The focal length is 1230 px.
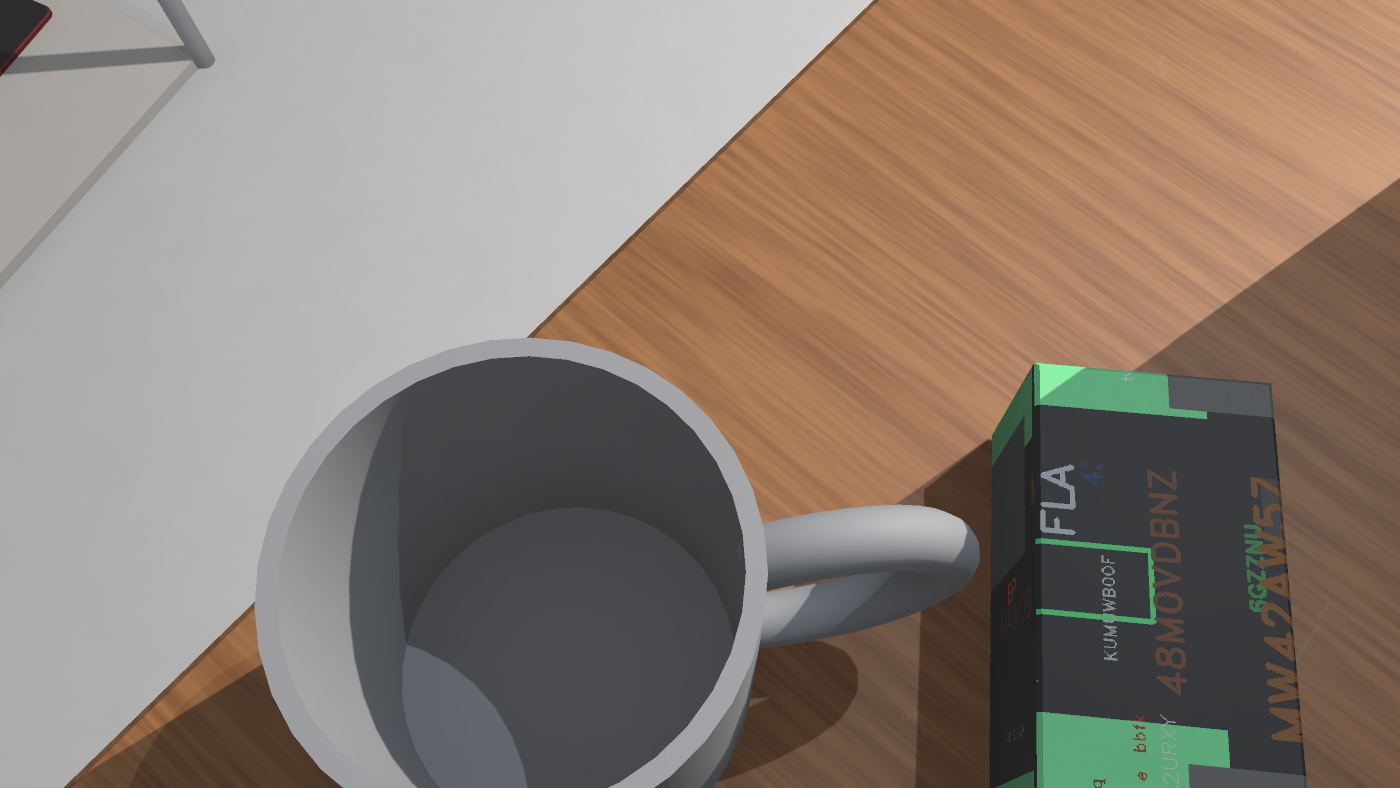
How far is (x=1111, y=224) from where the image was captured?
275 mm

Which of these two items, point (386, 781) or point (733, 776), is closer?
point (386, 781)

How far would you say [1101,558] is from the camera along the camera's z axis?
0.676 ft

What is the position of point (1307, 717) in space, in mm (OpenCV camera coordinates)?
(115, 61, 232)

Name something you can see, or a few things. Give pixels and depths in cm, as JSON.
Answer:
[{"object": "mug", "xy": [553, 578], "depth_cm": 24.0}]

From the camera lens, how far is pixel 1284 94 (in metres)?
0.288

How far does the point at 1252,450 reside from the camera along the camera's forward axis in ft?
0.700

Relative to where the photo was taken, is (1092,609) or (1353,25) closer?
(1092,609)

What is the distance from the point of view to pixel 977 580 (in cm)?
24.3

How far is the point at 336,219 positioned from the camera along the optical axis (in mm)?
1317

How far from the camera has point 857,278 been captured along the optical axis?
27.0 cm

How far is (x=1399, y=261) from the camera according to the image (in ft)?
0.887

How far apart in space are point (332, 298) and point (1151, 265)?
3.678 feet

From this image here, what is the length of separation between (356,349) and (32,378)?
329mm

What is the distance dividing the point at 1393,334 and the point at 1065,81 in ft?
0.300

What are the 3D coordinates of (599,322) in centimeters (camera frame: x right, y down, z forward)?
(-2.2, -1.6, 26.6)

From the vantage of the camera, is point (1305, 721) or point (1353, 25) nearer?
point (1305, 721)

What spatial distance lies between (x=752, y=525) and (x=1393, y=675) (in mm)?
147
